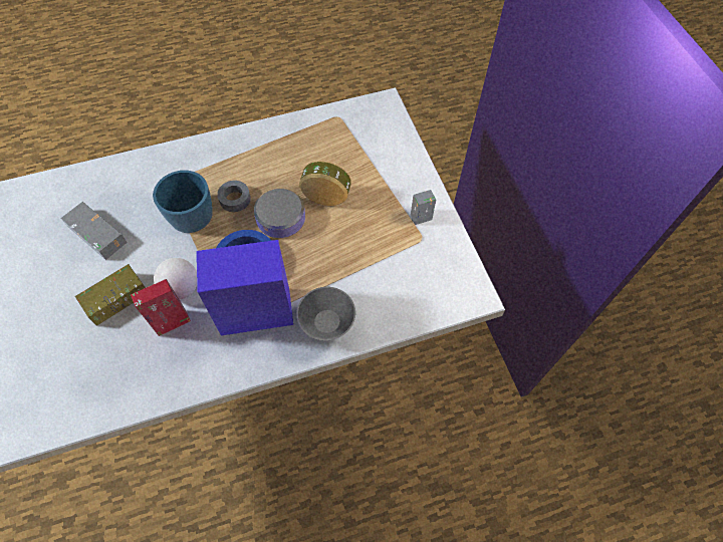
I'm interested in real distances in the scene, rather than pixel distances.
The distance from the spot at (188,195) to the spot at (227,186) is 7.0 cm.
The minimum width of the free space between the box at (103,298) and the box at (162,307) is 5.4 cm.
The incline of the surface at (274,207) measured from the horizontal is 0 deg.
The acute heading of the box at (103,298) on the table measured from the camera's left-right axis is 39 deg.
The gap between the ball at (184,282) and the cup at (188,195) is 6.6 cm.
